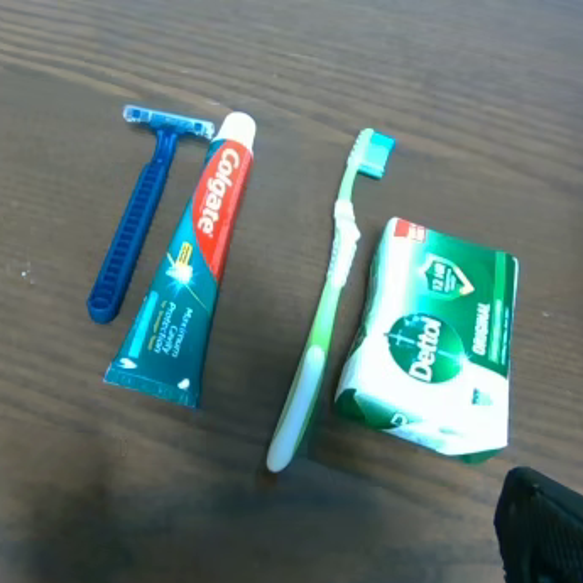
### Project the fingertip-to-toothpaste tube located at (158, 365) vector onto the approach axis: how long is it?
Roughly 10.2cm ahead of the tips.

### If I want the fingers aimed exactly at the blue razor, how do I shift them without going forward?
About 2.5cm left and 3.3cm up.

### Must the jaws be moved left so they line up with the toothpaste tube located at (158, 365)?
Yes.

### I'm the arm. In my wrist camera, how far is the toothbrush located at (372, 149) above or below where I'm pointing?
Moving 2.1cm up aligns it.

